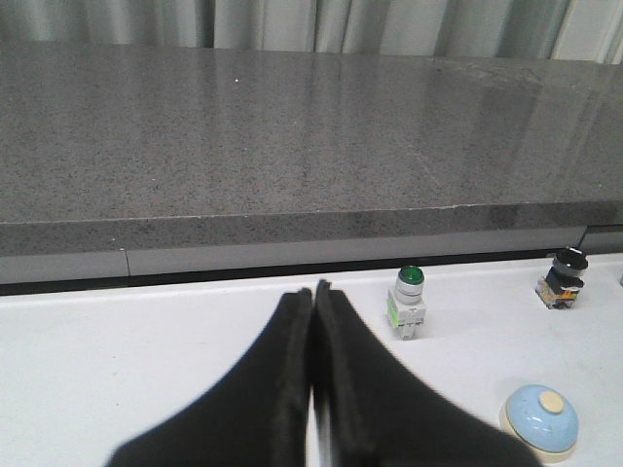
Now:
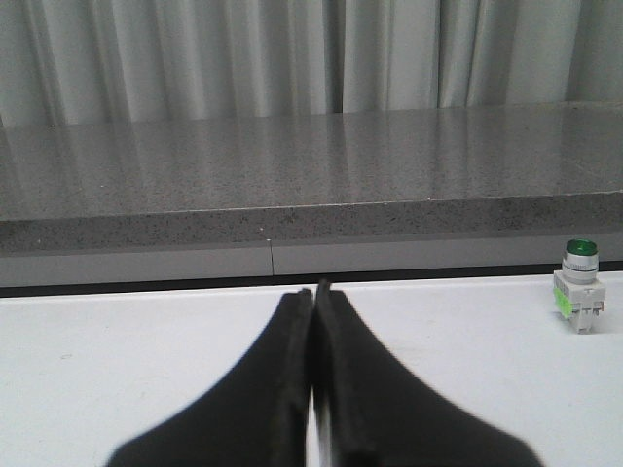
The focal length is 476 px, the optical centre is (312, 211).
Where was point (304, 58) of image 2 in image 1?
out of view
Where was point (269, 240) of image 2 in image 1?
[122, 249]
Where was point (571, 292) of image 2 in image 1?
[399, 311]
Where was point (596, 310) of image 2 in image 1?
[417, 323]
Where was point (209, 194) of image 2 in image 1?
[52, 191]
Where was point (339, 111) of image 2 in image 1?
[210, 45]
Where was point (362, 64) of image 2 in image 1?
out of view
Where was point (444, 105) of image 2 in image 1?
[320, 49]
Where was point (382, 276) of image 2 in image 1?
[241, 274]
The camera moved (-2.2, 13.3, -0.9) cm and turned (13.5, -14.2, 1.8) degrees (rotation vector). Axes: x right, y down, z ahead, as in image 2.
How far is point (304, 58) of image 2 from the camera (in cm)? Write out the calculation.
Match in image 1: out of view, so can't triangulate
Depth by eye ≈ 107.5 cm
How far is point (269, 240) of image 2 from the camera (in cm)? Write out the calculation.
Match in image 1: (122, 249)
Lens distortion: small
Corrected for the turn = (122, 249) rotated by (-13.5, 14.2, -1.8) degrees = (247, 365)
Disparity in y = 365 − 240 = 125 px
Pixels from centre = 365 − 211 = 154 px
Depth = (focal length × move down − pixels from centre × move ahead) / disparity = (476 × 13.3 − 154 × (-0.9)) / 125 = (6330.8 − (-138.6)) / 125 = 6469.4 / 125 = 51.8 cm
